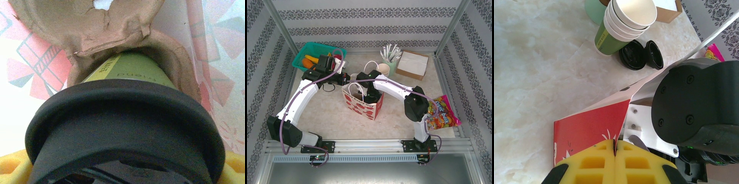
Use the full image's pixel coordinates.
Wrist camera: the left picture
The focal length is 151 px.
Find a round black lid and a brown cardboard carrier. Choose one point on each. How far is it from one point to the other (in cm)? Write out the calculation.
Round black lid: pixel (122, 123), depth ~ 5.4 cm
Brown cardboard carrier: pixel (88, 27), depth ~ 14.2 cm
Difference in the image plane ~ 8.0 cm
Depth difference = 14.2 - 5.4 = 8.8 cm
Straight-line distance = sqrt(difference in the image plane**2 + depth difference**2) = sqrt(8.0**2 + 8.8**2) = 11.9 cm
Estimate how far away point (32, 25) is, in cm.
14.4
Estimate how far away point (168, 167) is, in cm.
5.0
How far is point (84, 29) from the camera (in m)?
0.143
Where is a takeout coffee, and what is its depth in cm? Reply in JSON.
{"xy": [130, 73], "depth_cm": 8.0}
